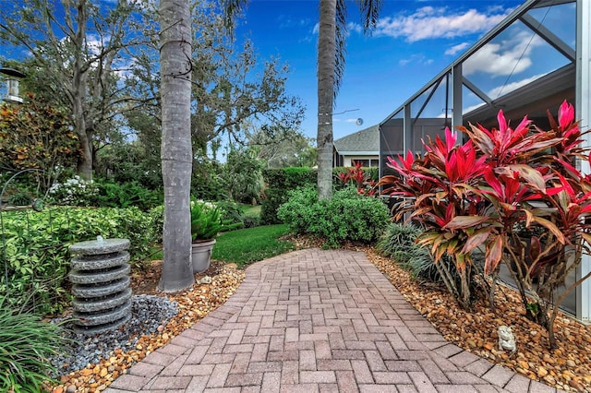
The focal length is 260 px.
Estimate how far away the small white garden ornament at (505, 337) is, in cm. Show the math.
Edges: (505, 325), (507, 351)
Real size ≈ 19.5 cm
Apparent size = √((507 − 505)² + (351 − 325)²) = 26 px
Distance from the camera = focal length × real size / apparent size = 260 × 19.5 / 26 = 195.0 cm
